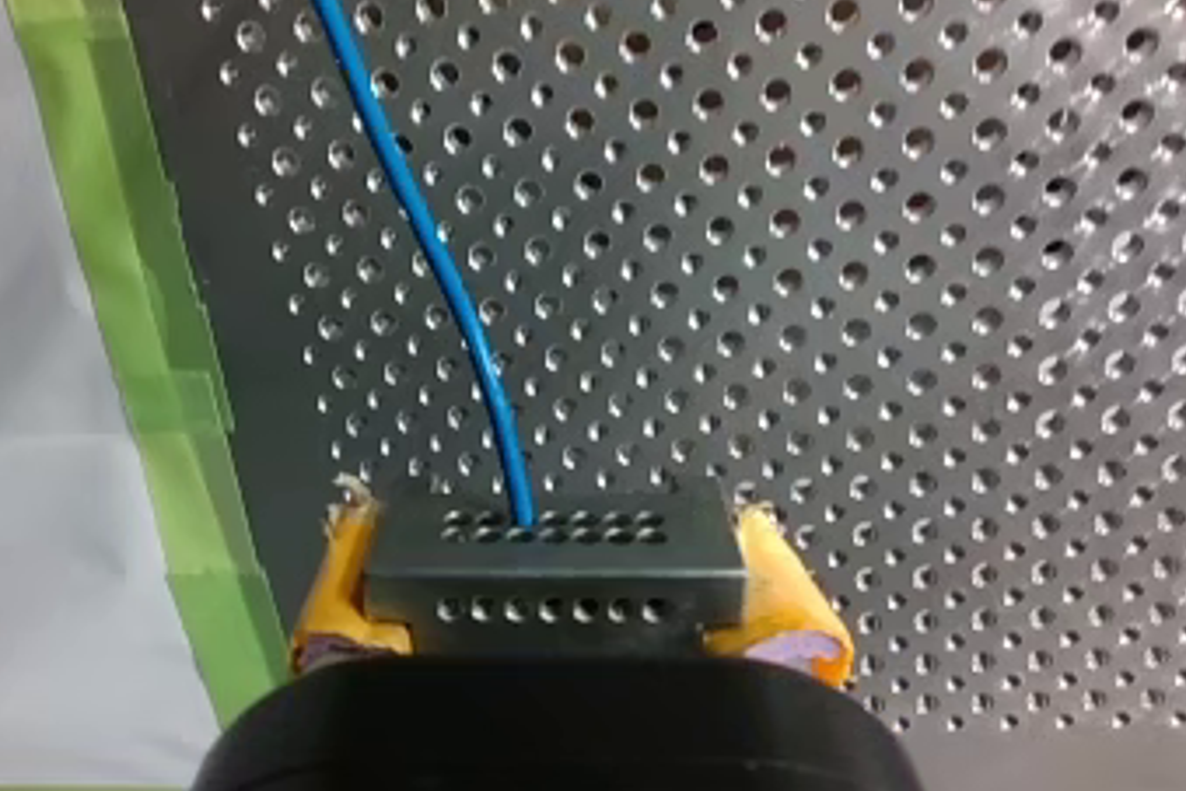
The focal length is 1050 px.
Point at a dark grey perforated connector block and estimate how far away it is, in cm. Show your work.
Pixel: (561, 554)
Edges: (365, 568), (743, 568)
Apparent span = 743 − 365 = 378 px
Actual span ≈ 4.2 cm
Distance from the camera = focal length × actual span / apparent span = 1050 × 4.2 / 378 = 11.7 cm
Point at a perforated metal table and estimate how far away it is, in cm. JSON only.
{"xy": [925, 309], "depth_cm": 34.1}
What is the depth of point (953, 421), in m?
0.357
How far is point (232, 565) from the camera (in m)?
0.434
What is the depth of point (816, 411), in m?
0.363
